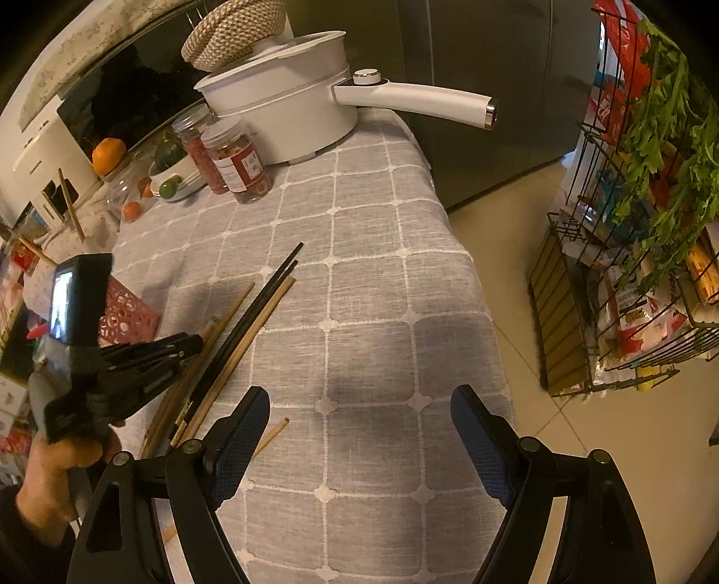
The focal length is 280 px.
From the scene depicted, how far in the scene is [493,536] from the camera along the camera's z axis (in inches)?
5.32

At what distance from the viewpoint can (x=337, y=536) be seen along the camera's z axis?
0.510ft

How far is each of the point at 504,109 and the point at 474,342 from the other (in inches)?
22.82

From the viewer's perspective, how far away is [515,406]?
17.74 inches

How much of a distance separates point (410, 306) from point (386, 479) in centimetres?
14.0

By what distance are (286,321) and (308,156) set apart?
0.262 m

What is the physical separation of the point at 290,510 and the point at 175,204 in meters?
0.497

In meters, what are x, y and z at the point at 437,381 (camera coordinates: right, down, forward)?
(0.057, 0.049, 0.200)

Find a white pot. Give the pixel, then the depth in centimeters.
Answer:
(288, 103), 26.4 centimeters

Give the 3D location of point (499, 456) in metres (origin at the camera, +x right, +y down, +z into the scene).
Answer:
(0.040, 0.041, 0.066)

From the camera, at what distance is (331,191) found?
0.315 metres

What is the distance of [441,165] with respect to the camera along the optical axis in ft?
1.709

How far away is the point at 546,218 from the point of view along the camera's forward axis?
633 millimetres

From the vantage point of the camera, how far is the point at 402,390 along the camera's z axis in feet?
0.661

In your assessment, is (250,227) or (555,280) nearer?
(250,227)

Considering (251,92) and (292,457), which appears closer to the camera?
(292,457)

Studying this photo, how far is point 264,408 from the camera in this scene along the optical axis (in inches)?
4.04

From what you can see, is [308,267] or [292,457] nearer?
[292,457]
